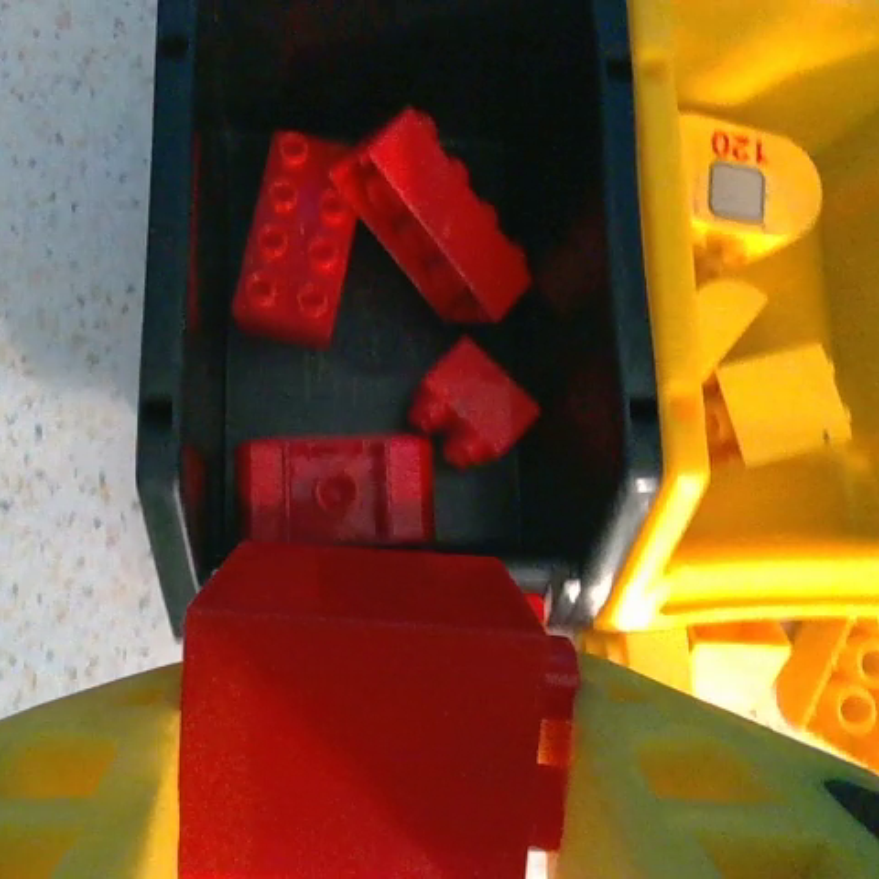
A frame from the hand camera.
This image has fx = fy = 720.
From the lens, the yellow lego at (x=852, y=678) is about 22 cm away.
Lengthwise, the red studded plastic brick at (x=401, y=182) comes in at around 6 cm.
